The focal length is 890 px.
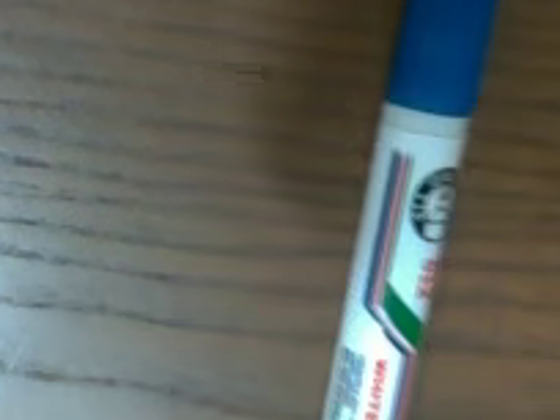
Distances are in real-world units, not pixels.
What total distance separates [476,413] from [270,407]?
4.1cm

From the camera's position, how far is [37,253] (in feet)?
0.538

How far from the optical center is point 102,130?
0.521 ft

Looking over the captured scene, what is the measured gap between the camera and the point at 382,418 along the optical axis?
15.9 centimetres

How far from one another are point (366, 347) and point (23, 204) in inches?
2.60

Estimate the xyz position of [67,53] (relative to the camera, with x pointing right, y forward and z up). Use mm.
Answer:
(-36, 155, 26)

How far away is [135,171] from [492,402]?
8.3cm

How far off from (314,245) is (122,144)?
0.129 feet

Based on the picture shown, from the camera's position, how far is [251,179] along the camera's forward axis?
162 millimetres

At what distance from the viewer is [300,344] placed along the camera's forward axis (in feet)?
0.561

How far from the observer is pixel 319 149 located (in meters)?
0.161

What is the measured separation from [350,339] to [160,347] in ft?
0.121

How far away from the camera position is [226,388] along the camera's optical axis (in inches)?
6.80

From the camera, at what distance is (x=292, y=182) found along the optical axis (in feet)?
0.533

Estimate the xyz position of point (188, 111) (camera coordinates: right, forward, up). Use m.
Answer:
(-0.016, 0.158, 0.017)

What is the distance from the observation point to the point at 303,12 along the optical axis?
15.5 cm

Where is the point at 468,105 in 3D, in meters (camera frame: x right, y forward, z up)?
(0.031, 0.147, 0.017)
